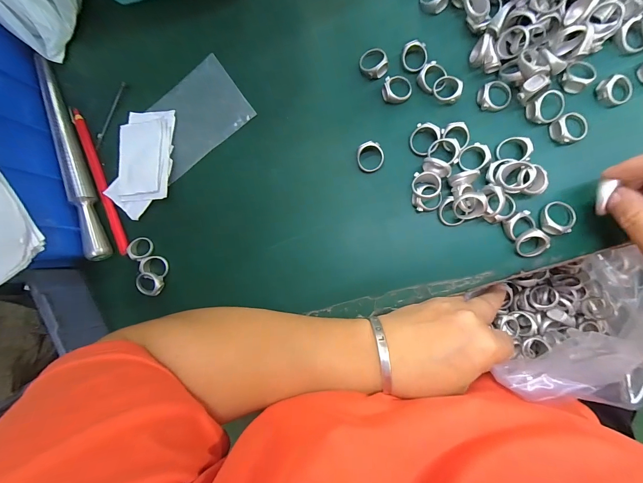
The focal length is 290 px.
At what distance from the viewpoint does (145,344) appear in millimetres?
204

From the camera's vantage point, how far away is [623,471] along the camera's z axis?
150 mm

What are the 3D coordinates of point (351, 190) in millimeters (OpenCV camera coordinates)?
(28, -46, 270)

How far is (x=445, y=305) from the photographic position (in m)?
0.227

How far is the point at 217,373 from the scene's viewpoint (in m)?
0.204

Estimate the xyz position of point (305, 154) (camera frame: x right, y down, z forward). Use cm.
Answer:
(-1.5, -8.2, 27.7)

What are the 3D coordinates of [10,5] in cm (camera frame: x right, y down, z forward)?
(-29.7, -22.5, 28.0)

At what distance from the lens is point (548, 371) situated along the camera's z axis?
0.717ft

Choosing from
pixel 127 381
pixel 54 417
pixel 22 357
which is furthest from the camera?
pixel 22 357

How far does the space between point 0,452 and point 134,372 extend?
5.9 centimetres

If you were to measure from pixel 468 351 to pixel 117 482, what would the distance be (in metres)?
0.203

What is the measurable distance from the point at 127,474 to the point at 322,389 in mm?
115

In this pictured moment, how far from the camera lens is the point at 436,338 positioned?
7.98 inches

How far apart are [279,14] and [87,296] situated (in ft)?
1.116

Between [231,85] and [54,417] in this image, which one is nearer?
[54,417]

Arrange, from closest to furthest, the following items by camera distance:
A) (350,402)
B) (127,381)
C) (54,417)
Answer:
(54,417) < (127,381) < (350,402)

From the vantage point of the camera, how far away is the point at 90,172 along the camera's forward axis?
1.003 feet

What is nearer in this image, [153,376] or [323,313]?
[153,376]

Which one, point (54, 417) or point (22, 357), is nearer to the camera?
point (54, 417)

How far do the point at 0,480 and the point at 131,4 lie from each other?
396 millimetres

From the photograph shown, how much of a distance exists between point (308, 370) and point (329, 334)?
2.9 centimetres

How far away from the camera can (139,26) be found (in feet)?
1.031

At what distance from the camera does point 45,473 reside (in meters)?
0.117
